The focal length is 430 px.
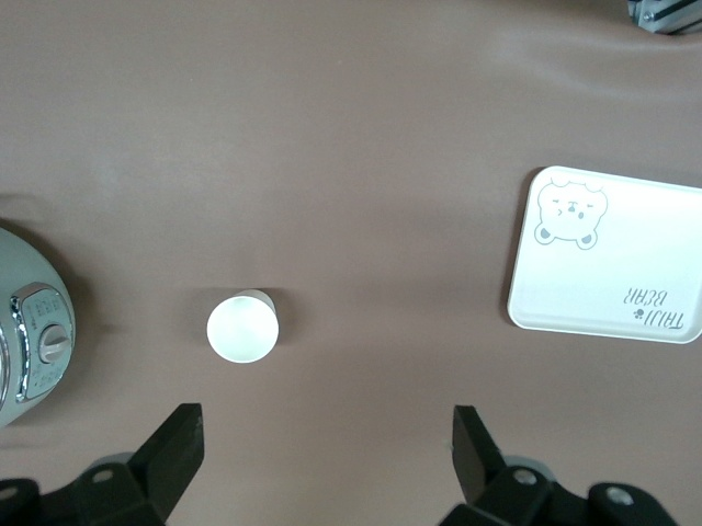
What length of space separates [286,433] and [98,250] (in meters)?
0.339

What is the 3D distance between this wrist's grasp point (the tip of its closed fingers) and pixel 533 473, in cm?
8.2

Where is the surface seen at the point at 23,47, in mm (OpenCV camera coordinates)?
(-369, -246, 472)

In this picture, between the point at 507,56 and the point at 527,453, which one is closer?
the point at 507,56

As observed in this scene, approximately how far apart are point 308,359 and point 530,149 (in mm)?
404

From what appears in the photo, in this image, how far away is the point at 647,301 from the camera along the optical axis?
60.9 cm

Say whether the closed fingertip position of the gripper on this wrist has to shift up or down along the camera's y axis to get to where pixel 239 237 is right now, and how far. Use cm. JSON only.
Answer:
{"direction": "up", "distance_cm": 10.1}

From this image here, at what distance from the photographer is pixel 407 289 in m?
0.568

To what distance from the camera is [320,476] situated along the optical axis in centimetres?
59.8

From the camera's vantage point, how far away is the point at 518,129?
1.801 feet

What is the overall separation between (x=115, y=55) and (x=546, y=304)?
2.055 feet

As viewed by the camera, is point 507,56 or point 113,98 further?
point 507,56

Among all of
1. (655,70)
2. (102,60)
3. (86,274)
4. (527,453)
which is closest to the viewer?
(102,60)

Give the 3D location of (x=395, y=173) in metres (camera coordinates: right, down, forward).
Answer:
(0.052, -0.120, 0.541)

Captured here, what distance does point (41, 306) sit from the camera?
435 mm

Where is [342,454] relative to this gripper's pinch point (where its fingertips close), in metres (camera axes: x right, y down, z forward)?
(-0.006, 0.200, 0.431)

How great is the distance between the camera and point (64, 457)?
21.80 inches

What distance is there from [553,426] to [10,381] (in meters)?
0.674

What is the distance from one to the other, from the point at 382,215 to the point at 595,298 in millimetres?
328

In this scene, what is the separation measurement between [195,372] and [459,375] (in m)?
0.357

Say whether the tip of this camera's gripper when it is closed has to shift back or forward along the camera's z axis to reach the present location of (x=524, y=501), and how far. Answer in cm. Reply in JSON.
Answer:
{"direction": "back", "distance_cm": 6.9}

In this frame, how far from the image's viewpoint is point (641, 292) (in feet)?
1.984

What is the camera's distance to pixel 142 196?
1.680 ft

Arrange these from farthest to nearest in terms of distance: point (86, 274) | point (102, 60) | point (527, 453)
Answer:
point (527, 453), point (86, 274), point (102, 60)

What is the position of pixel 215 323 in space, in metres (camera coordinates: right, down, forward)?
(-0.152, 0.062, 0.466)

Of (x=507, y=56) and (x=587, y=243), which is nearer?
(x=507, y=56)

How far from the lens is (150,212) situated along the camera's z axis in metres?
0.516
